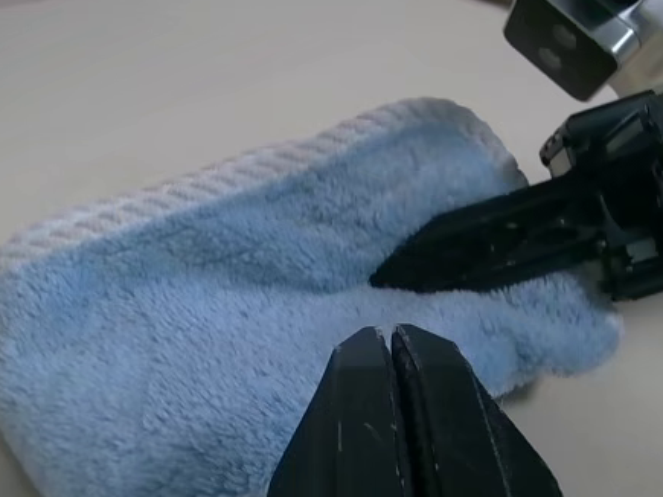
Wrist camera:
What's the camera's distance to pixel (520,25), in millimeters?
200
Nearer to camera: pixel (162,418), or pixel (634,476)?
pixel (162,418)
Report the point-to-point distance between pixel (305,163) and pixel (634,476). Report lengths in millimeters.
139
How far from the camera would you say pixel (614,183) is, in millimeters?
180
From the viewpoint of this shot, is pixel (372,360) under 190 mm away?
Yes.
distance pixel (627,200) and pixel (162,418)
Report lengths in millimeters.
144
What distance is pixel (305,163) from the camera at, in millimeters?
187
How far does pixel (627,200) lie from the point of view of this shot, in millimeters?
179
